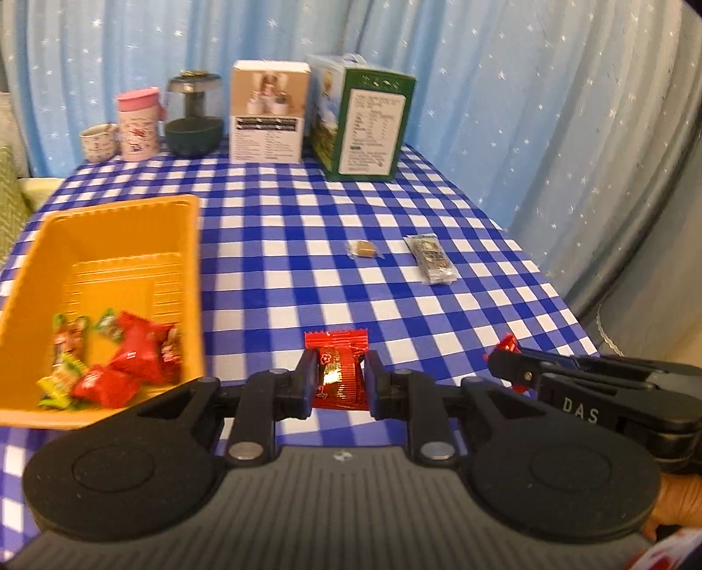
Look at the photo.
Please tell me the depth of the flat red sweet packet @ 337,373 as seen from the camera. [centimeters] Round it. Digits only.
14
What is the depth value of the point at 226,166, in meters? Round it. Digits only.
0.55
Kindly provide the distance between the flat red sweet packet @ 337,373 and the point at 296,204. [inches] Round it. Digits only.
15
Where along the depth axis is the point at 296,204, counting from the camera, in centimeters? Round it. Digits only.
48
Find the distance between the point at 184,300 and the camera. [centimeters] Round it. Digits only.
25
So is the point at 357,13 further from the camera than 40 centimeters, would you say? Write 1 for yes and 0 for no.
1
